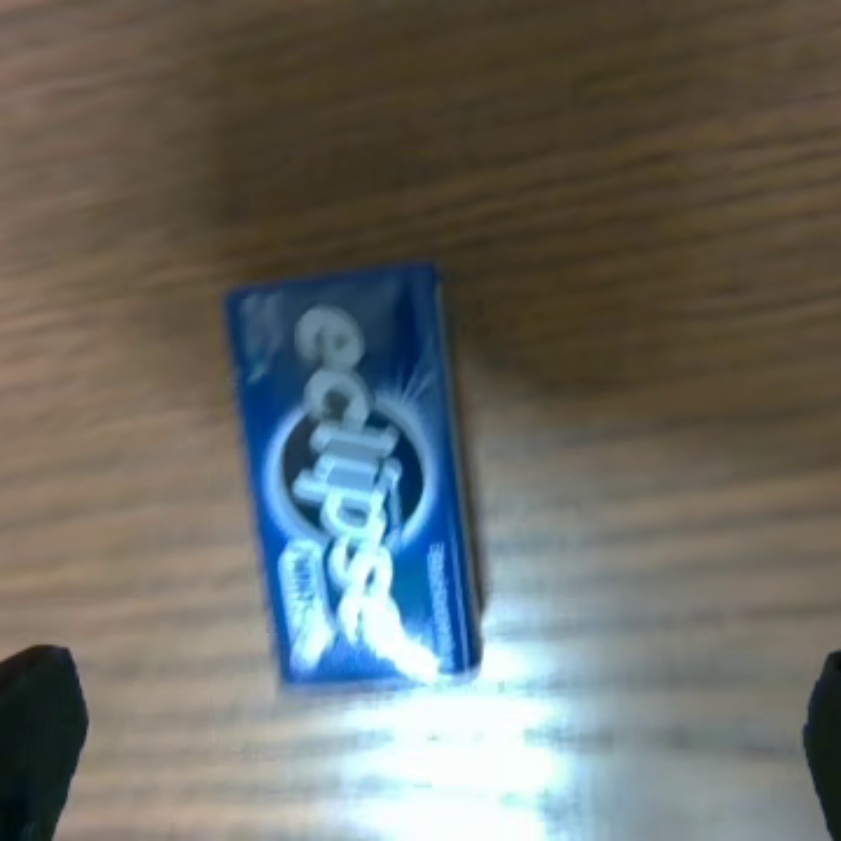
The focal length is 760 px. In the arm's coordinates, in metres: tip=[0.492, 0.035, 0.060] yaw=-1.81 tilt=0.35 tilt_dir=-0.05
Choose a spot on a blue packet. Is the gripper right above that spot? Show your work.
Blue packet: pixel (335, 335)
Going straight down, the gripper lands at: (450, 582)
Error right in the image ≈ -0.021 m
Error up in the image ≈ 0.044 m
Image right, in the arm's axes = (cos(yaw), sin(yaw)) = (cos(-1.81), sin(-1.81)) = (-0.237, -0.972)
Image up, in the arm's axes = (-sin(yaw), cos(yaw)) = (0.972, -0.237)
Move = error right × image right + error up × image up = -0.021 × (-0.237, -0.972) + 0.044 × (0.972, -0.237) = (0.048, 0.010) m
Target = tip + move = (0.492, 0.035) + (0.048, 0.010) = (0.540, 0.045) m
Distance to move = √(0.048² + 0.010²) = 0.049 m
Lined up (within 0.02 m)? 0.049 ≥ 0.02, so no
